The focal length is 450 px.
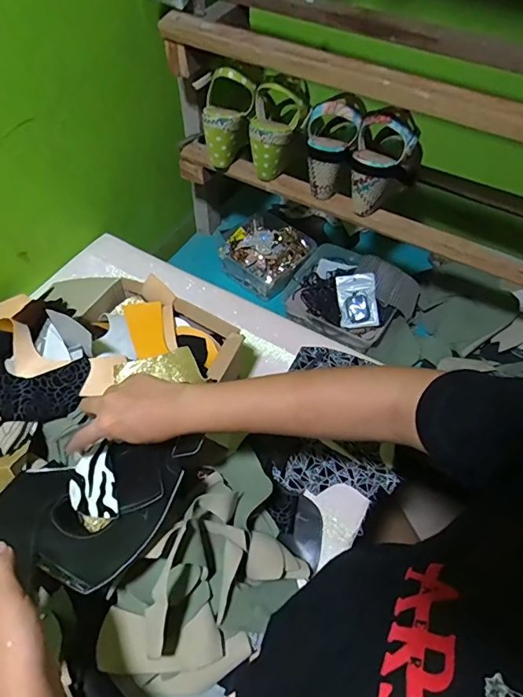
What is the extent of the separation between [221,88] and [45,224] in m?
0.37

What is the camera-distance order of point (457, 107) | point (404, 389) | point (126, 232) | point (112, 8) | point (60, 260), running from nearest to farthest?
point (404, 389), point (457, 107), point (112, 8), point (60, 260), point (126, 232)

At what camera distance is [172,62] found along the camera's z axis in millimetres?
666

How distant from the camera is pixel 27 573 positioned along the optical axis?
0.41 metres

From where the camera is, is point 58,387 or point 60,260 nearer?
point 58,387

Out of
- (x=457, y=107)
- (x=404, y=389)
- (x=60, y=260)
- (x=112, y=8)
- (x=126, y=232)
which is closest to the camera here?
(x=404, y=389)

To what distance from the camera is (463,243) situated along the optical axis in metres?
0.66

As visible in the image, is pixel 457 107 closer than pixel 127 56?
Yes

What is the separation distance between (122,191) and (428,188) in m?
0.55

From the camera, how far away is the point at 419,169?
76.4 cm

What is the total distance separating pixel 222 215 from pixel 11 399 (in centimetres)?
71.5

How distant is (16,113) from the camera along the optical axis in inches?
22.15

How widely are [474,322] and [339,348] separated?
35.4 centimetres

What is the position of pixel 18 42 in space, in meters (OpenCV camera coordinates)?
(-0.281, -0.354, 0.526)

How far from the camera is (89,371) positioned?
0.54 metres

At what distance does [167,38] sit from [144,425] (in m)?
0.55

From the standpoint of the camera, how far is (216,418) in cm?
41.9

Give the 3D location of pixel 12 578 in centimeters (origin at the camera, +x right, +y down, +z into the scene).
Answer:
(-17.9, 16.5, 32.5)

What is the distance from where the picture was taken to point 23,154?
0.60 metres

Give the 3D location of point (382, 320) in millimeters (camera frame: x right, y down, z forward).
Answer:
(218, -50, 819)

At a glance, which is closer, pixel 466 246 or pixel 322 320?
pixel 466 246

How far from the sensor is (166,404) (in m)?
0.42

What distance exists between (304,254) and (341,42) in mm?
359
